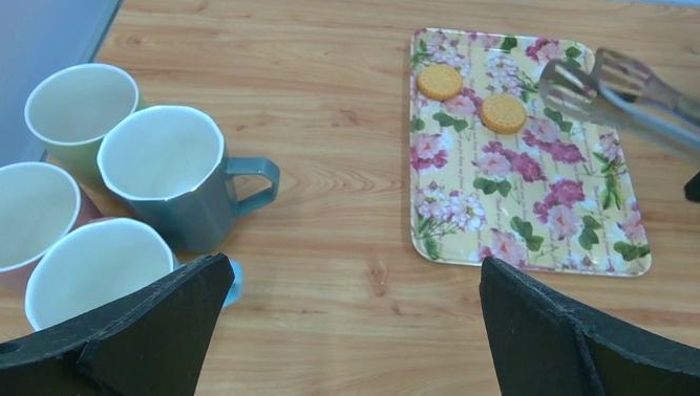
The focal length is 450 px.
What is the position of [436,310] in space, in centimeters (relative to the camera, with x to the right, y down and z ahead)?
(7.2, 9.4, 37.5)

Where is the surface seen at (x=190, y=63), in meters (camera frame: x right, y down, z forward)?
(-0.177, -0.150, 0.509)

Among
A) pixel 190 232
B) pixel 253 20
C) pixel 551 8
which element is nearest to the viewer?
pixel 190 232

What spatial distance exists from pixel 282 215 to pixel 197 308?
290 millimetres

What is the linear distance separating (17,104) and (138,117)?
23.2cm

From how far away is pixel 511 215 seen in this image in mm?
421

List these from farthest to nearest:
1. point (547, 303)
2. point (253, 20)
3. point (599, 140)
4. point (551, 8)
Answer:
point (551, 8) → point (253, 20) → point (599, 140) → point (547, 303)

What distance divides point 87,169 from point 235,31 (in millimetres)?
268

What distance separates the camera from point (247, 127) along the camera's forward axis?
0.465 metres

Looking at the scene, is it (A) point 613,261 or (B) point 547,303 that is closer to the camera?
(B) point 547,303

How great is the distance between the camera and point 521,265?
0.395m

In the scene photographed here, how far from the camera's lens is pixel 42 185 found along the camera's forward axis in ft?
1.055

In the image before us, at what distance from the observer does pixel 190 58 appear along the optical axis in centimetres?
51.3

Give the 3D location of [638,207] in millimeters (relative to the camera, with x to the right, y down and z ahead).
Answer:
(269, 9, 416)

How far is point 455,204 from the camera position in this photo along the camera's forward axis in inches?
16.72

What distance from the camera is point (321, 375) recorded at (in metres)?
0.344

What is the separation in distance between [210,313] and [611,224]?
405 millimetres

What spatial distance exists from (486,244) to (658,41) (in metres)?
0.391

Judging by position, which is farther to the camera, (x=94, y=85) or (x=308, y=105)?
(x=308, y=105)

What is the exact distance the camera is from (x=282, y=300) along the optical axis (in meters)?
0.373

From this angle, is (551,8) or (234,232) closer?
(234,232)

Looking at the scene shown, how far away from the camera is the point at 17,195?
31.9 cm

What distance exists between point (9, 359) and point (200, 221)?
277 millimetres
